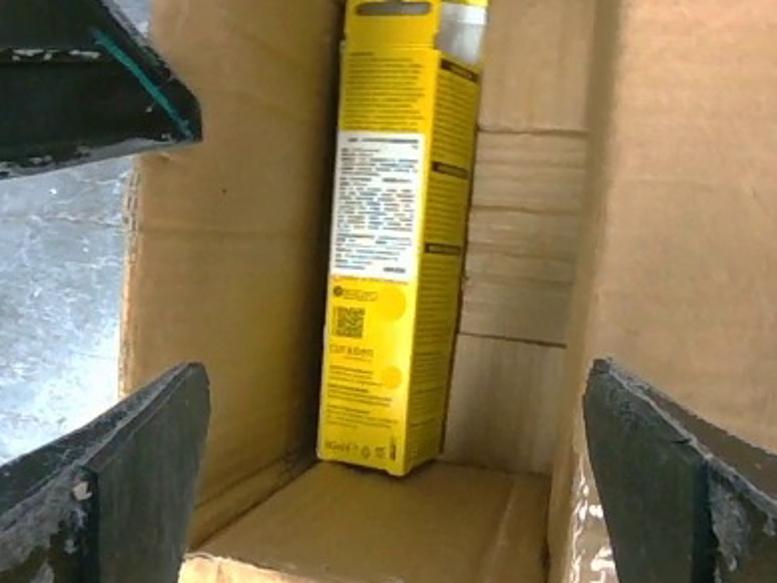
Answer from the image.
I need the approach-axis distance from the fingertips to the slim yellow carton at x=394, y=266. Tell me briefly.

Around 0.108 m to go.

